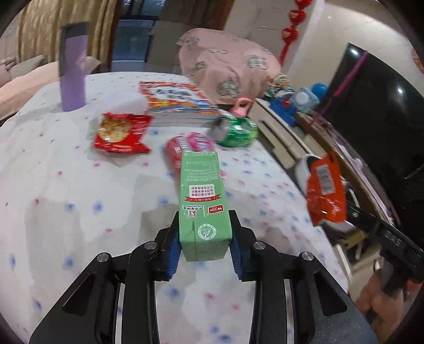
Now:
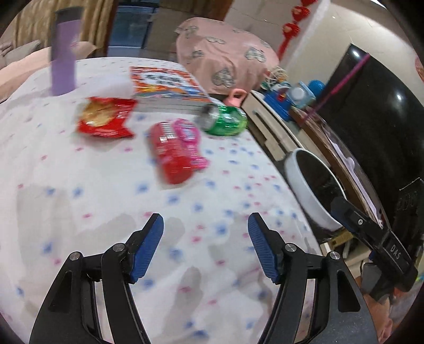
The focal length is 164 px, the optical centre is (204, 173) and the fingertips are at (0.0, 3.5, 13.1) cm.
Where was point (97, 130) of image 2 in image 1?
[113, 145]
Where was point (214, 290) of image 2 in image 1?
[237, 296]
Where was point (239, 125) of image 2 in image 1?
[250, 136]
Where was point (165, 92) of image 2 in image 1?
[177, 107]
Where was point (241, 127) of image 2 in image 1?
[252, 137]
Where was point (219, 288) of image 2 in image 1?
[242, 294]
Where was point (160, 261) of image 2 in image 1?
[186, 268]
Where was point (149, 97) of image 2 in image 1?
[162, 112]
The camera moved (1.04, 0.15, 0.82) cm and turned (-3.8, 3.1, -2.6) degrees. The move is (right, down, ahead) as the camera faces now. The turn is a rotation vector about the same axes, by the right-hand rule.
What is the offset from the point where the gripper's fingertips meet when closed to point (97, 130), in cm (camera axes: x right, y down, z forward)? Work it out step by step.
Match in image 1: (113, 145)
Lens distortion: too large to triangulate
Depth by eye ≈ 17.2 cm
Right of the camera ≈ -13.8 cm
Down from the camera ≈ -5.6 cm
From the fingertips = (right, down, depth) − fingertips = (-13.8, -5.6, 17.2) − (0.0, 3.5, 13.1) = (-13.8, -9.1, 4.1) cm
Would closing now pinch that exact spot? no
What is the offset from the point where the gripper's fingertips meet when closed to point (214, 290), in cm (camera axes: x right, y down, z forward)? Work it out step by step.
Match in image 1: (237, 296)
Lens distortion: too large to triangulate
Depth by eye ≈ 13.1 cm
Right of the camera ≈ 1.0 cm
Down from the camera ≈ 11.5 cm
From the fingertips = (right, down, depth) − fingertips = (1.0, 11.5, 13.1) − (0.0, 3.5, 13.1) = (1.0, 8.0, 0.0) cm
Would closing now pinch that exact spot? no
